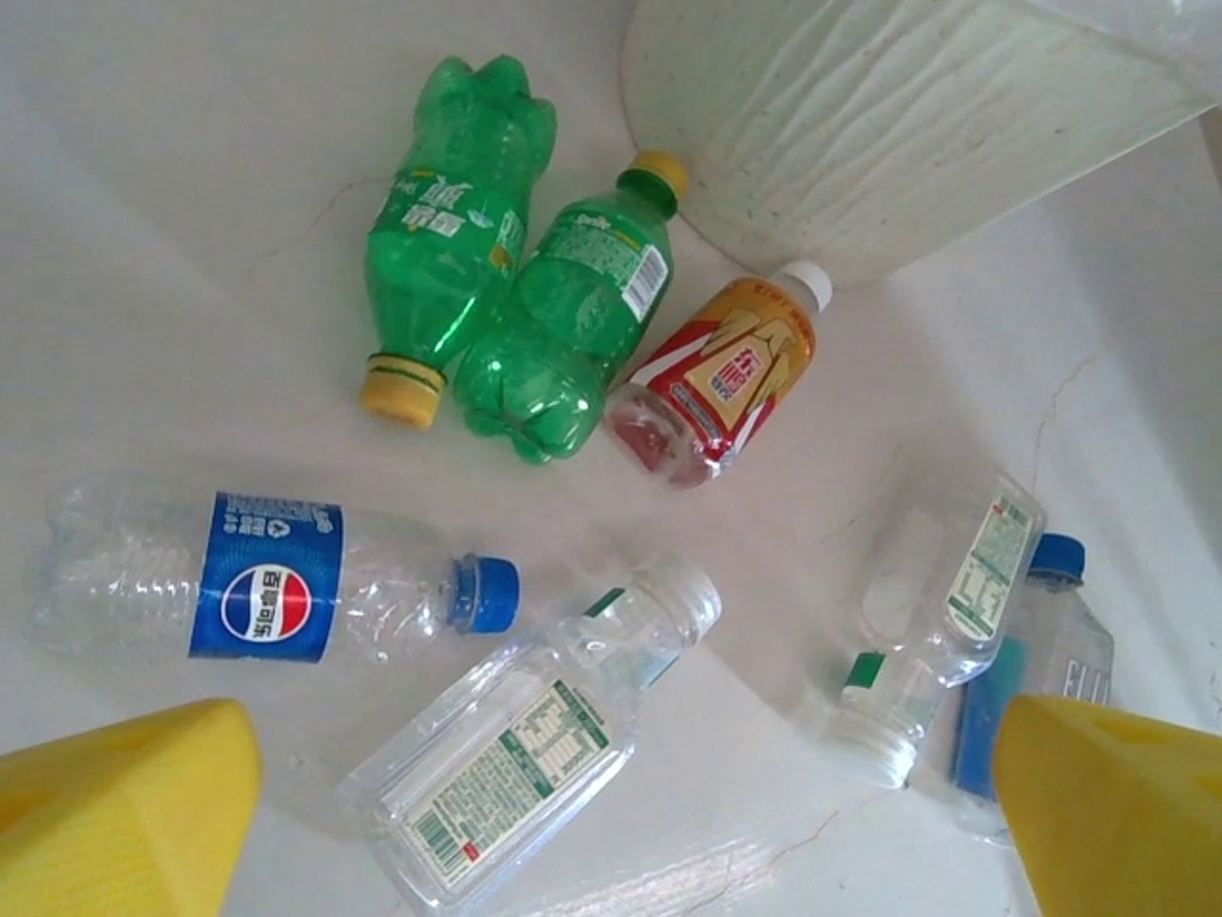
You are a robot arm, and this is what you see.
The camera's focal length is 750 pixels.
<question>To crop this photo so the Pepsi bottle @ (155,572) is cut out but the yellow cap @ (401,390) stays in, which side should be trimmed: right or left?</question>
<answer>left</answer>
<question>Scanned at equal distance, which of the Pepsi bottle @ (155,572) or the yellow cap @ (401,390) would fill more pixels of a time-of-flight sensor's image?</question>
<answer>the Pepsi bottle</answer>
<question>If a short strip of tape had to go all the way around its width, which is it less likely to reach around, the yellow cap @ (401,390) or the Pepsi bottle @ (155,572)?</question>
<answer>the Pepsi bottle</answer>
<question>Would it be wrong to deny that the yellow cap @ (401,390) is to the left of the Pepsi bottle @ (155,572), from the camera's perspective?</question>
<answer>no</answer>
